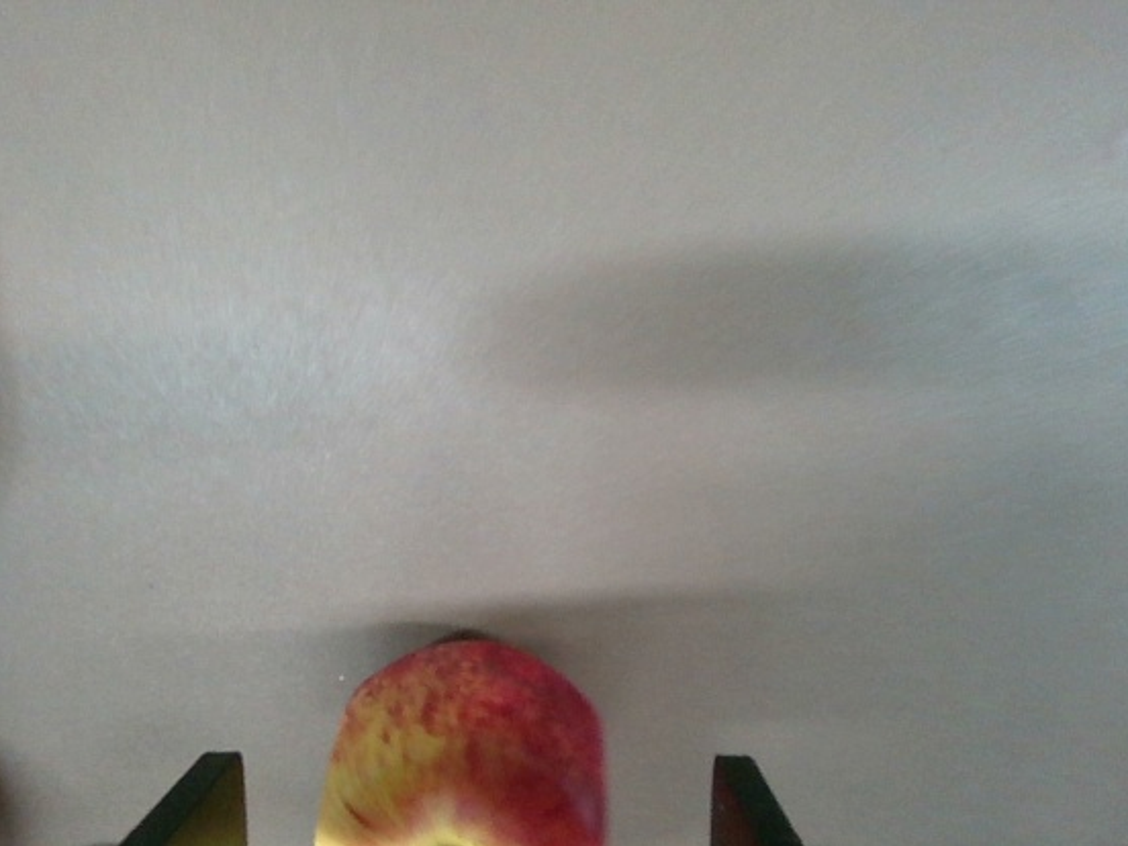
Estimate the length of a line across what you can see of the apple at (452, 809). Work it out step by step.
True size: about 5.6 cm
Edges: (321, 809), (603, 809)
Size in pixels = 603 - 321 = 282 px
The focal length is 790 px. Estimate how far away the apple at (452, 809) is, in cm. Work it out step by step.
Distance = focal length * true size / size in pixels = 790 * 5.6 / 282 = 15.7 cm
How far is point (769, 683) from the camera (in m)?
0.205
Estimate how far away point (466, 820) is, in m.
0.146
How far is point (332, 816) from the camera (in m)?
0.156
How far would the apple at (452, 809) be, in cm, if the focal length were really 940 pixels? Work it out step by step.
Distance = focal length * true size / size in pixels = 940 * 5.6 / 282 = 18.7 cm
